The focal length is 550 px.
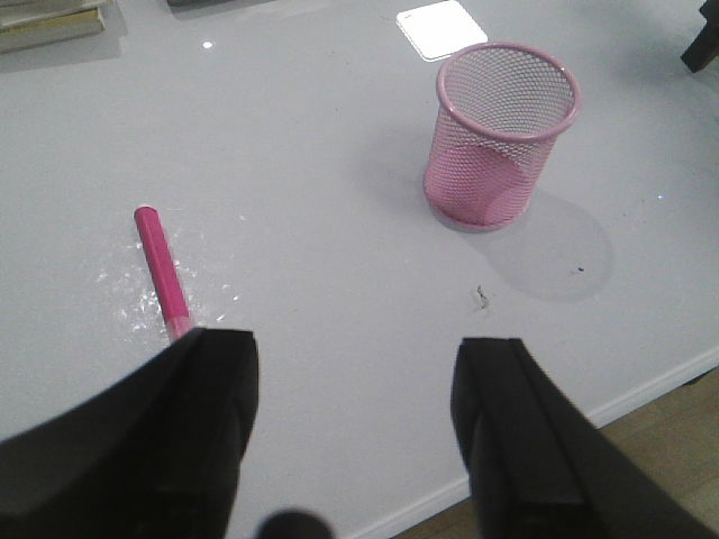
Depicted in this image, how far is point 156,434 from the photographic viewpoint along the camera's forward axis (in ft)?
0.274

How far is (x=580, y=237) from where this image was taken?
404 millimetres

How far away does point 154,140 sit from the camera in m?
0.444

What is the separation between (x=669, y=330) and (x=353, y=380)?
211 mm

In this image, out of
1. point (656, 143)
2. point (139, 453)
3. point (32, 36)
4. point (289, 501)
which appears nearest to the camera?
point (139, 453)

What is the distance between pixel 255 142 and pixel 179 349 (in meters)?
0.363

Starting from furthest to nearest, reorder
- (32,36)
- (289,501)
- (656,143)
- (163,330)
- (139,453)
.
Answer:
(32,36)
(656,143)
(163,330)
(289,501)
(139,453)

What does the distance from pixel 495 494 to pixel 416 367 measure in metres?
0.267

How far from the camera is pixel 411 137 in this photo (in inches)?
17.88

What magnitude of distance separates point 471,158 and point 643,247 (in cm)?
15.5

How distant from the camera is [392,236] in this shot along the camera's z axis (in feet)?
1.312

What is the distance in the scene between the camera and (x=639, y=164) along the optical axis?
0.445 metres

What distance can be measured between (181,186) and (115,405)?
1.174ft

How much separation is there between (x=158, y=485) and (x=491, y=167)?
303 millimetres

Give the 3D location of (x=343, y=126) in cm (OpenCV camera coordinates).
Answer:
(-1.4, -9.9, 45.9)

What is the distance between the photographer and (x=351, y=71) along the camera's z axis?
0.497 m

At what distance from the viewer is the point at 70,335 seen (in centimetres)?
35.1

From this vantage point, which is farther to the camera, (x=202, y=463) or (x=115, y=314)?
(x=115, y=314)

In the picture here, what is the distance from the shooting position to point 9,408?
325mm

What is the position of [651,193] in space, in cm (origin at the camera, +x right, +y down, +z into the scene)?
(22.4, -3.9, 42.9)

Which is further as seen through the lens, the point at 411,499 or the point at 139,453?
the point at 411,499

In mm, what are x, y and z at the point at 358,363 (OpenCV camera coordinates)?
(-1, 75, 346)

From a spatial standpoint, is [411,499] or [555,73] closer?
[411,499]
